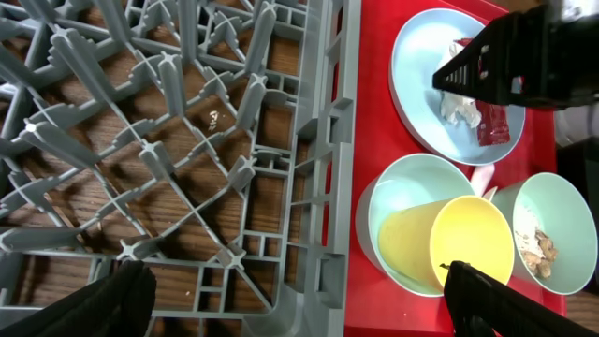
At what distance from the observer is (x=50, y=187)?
200 millimetres

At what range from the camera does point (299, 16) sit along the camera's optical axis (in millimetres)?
290

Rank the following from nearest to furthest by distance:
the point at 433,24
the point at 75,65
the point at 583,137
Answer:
the point at 75,65 < the point at 433,24 < the point at 583,137

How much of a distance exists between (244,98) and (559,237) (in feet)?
1.238

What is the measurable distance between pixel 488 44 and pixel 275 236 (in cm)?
23.2

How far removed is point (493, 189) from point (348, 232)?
0.242 m

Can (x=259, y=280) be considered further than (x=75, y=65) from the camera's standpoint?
Yes

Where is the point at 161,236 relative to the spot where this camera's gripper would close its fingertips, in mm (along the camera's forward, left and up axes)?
(120, 98, -14)

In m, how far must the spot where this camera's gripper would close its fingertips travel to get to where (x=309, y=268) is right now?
0.110

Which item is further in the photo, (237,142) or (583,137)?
(583,137)

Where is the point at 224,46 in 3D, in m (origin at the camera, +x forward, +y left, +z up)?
(0.272, 0.068, 0.111)

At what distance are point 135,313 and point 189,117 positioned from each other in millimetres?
198

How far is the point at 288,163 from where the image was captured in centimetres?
26.2

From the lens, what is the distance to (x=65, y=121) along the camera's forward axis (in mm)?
211

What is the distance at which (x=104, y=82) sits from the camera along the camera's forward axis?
0.205 m

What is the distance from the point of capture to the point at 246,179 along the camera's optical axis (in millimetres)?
191

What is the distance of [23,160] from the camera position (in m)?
0.214

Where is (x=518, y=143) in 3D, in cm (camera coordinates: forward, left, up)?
(37.5, -27.1, 3.2)

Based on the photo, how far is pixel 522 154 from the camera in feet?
1.226

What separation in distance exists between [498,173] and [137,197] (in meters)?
0.380

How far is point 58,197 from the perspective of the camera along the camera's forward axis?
217mm

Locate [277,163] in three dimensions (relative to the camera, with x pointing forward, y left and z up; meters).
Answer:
(0.263, 0.020, 0.005)

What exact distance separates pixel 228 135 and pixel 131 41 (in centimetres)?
10.5

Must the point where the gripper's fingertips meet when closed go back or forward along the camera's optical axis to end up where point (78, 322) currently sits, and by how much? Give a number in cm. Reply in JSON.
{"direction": "back", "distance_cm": 3.1}

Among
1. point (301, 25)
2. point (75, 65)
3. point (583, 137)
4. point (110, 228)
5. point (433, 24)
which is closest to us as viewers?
point (75, 65)

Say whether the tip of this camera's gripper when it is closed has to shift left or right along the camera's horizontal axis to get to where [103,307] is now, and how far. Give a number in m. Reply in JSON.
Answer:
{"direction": "left", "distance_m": 0.046}

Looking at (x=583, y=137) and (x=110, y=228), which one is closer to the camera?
(x=110, y=228)
